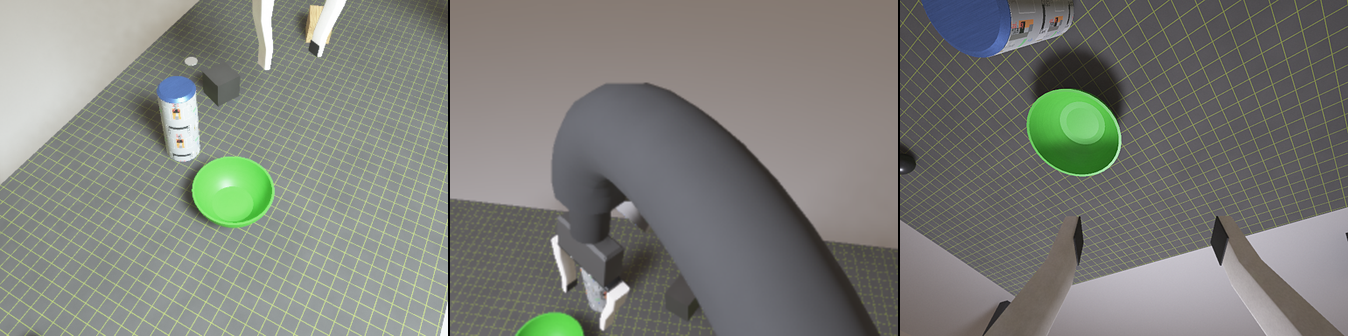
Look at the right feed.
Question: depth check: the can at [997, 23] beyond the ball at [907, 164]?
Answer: No

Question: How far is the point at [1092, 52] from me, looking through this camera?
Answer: 26.2cm

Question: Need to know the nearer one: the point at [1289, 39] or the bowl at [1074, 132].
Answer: The point at [1289, 39]

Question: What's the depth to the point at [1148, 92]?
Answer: 28.0cm

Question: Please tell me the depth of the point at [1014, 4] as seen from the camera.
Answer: 13.9cm

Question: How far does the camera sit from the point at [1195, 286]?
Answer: 172.7cm

